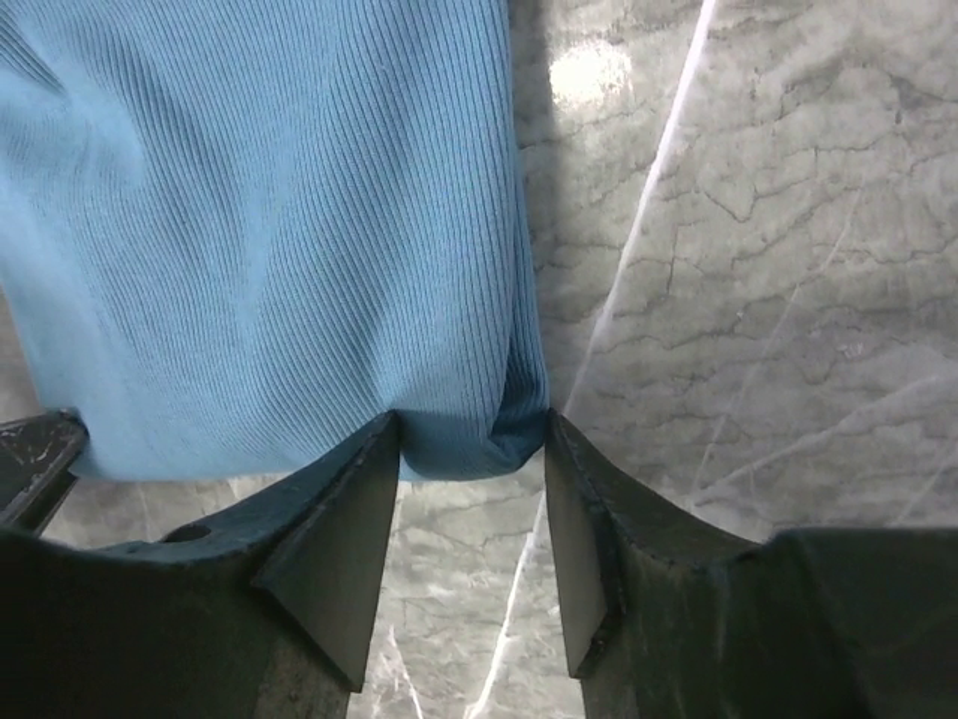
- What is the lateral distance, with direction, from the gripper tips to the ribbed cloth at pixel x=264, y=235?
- From here, 4.9 cm left.
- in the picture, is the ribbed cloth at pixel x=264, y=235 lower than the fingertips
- No.
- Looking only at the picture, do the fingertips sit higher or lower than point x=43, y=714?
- The fingertips are higher in the picture.
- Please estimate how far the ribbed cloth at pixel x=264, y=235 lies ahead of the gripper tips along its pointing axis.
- It's 3.0 cm.
